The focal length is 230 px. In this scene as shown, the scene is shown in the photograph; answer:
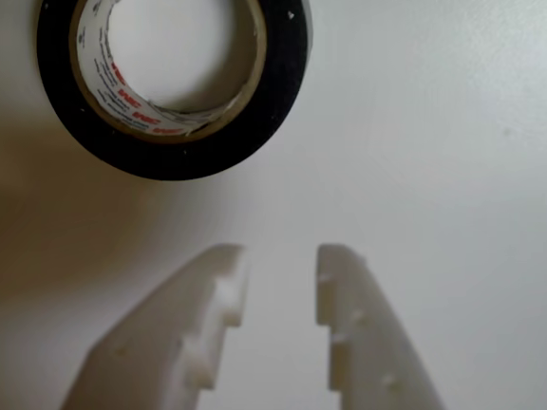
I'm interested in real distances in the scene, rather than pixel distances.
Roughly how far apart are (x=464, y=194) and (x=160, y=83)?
193 mm

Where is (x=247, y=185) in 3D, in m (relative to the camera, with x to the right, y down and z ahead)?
(-0.016, -0.012, 0.144)

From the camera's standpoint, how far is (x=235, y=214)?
0.150 m

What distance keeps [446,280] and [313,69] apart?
0.538 feet

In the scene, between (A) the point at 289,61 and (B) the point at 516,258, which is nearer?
(A) the point at 289,61

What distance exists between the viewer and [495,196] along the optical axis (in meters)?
0.144

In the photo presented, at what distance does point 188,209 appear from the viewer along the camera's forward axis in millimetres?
150

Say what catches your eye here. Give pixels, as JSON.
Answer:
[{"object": "black tape roll", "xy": [176, 149]}]

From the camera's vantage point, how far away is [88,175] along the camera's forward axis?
0.473 feet

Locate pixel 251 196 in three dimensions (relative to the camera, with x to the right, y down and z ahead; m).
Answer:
(-0.014, -0.005, 0.146)

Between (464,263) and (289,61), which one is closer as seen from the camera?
(289,61)

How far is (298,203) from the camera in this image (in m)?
0.147

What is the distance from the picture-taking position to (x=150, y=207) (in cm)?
15.0

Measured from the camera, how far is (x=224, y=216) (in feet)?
0.494

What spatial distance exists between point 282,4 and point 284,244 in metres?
0.129

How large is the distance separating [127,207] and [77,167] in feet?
0.121

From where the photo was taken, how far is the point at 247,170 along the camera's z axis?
142 millimetres
